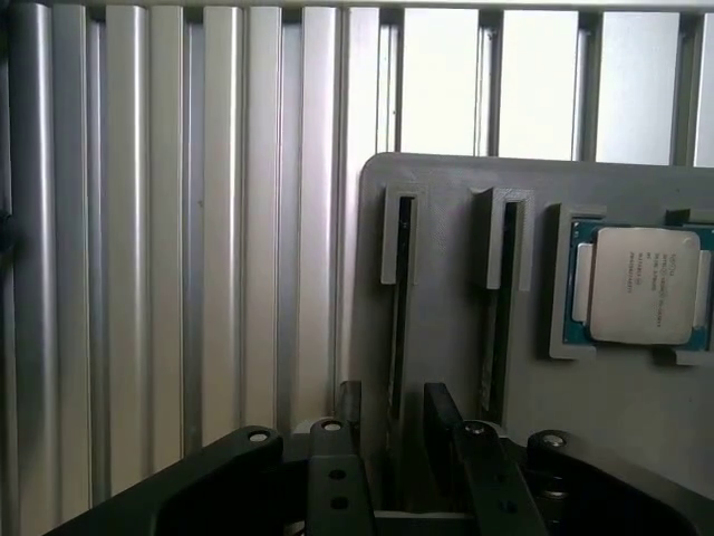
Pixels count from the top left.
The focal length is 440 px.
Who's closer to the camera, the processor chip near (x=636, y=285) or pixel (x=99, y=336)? The processor chip near (x=636, y=285)
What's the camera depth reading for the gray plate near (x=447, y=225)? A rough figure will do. 17 cm
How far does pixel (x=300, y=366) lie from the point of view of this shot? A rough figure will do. 18 cm
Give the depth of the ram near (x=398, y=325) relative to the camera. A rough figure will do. 17 cm
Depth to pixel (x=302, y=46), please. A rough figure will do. 18 cm
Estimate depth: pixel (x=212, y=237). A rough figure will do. 18 cm
